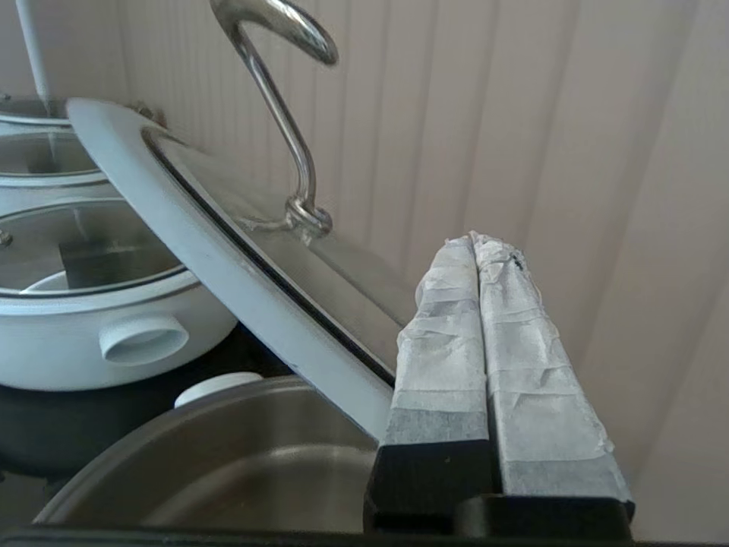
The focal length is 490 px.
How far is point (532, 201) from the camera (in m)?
0.367
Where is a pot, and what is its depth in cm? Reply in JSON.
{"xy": [84, 314], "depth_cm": 45.9}
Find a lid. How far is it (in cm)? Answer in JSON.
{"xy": [84, 249], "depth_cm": 62.4}
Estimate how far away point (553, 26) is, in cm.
32.8
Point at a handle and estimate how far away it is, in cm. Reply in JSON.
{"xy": [145, 339], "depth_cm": 49.5}
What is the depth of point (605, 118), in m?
0.312
